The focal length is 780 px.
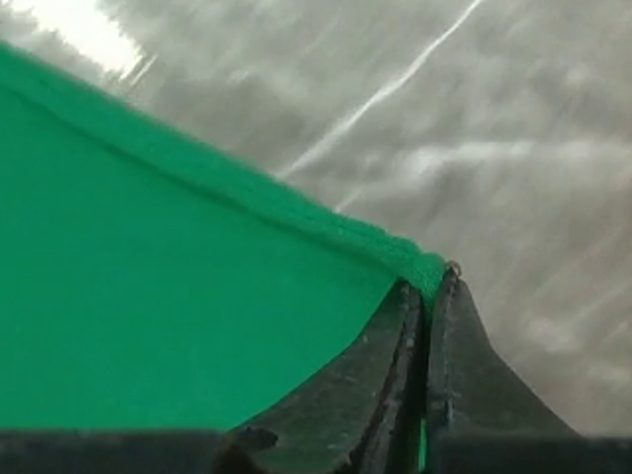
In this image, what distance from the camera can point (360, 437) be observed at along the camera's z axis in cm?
7.9

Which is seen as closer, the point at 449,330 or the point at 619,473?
the point at 619,473

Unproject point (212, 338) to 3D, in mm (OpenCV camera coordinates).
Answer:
(-32, 33, 264)

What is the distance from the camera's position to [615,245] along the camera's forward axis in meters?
0.27

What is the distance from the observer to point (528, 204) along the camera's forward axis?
26.4 centimetres

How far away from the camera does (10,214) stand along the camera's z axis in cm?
25.6

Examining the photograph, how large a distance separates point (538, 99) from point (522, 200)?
3.6cm

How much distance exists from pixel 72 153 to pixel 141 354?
67 millimetres

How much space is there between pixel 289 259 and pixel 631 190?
0.12m

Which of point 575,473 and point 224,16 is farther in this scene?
point 224,16

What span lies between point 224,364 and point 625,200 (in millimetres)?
151

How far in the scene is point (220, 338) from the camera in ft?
0.86

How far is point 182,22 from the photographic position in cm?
24.9

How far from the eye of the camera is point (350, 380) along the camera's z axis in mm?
97

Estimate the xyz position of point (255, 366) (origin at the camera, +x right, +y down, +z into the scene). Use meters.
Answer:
(-0.019, 0.042, 0.265)

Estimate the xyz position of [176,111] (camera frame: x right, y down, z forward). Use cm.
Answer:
(-4.2, -3.9, 25.1)

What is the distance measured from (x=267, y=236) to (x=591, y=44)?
0.433 ft

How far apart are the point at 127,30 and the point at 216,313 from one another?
0.09m

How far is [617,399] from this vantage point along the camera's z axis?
0.895ft

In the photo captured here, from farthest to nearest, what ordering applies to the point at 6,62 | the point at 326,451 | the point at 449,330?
the point at 6,62
the point at 449,330
the point at 326,451

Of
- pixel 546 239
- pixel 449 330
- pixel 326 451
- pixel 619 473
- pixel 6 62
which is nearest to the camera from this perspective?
pixel 619 473

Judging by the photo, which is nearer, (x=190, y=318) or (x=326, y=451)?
(x=326, y=451)

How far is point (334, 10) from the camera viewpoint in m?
0.25
